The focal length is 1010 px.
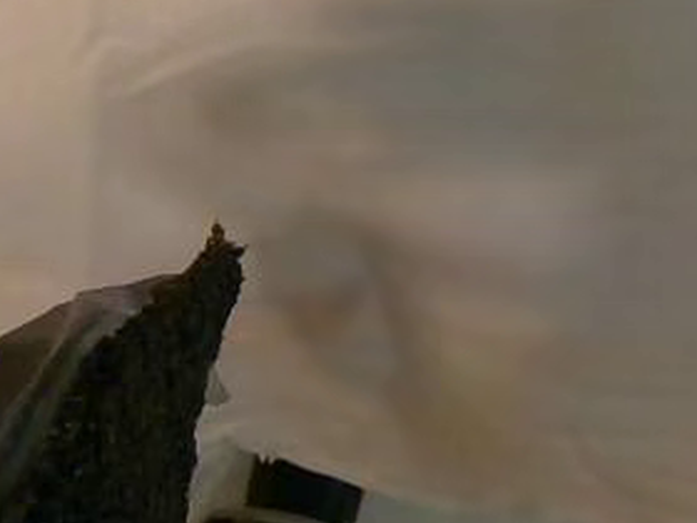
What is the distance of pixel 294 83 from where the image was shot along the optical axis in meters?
0.12

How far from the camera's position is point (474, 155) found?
130mm

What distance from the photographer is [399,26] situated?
0.12m

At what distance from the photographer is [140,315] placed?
0.09 m

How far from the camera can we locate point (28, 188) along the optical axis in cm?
12.6

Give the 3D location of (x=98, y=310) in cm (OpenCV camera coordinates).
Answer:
(-2.0, 0.4, 8.3)

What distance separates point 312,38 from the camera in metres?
0.12

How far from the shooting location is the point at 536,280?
14.1cm

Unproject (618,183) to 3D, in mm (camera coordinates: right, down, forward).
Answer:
(37, -11, 132)

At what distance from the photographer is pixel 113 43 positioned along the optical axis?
12.0cm

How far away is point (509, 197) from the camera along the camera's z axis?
0.13 metres

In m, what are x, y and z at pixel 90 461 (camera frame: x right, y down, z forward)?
(-0.019, 0.015, 0.077)
